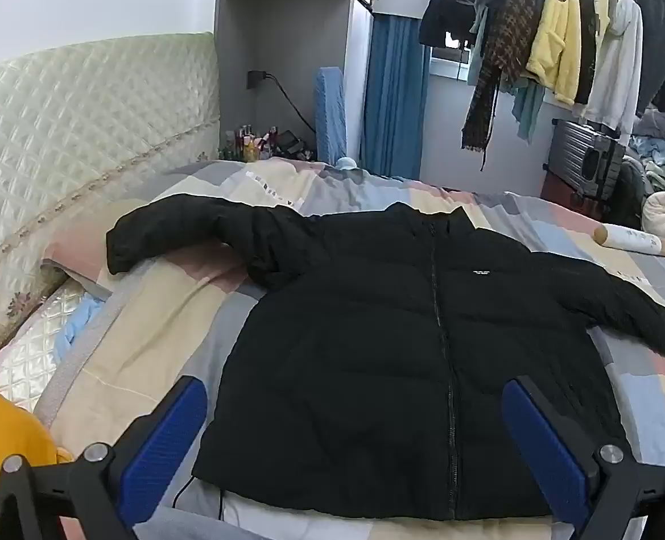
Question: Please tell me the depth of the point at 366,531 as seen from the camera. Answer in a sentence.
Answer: I'd say 292 millimeters.

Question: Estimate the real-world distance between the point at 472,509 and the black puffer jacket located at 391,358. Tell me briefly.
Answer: Somewhere around 221 millimeters.

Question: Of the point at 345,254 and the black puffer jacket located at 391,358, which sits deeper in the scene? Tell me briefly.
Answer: Probably the point at 345,254.

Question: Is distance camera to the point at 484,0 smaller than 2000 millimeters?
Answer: Yes.

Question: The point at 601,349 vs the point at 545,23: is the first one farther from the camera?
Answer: No.

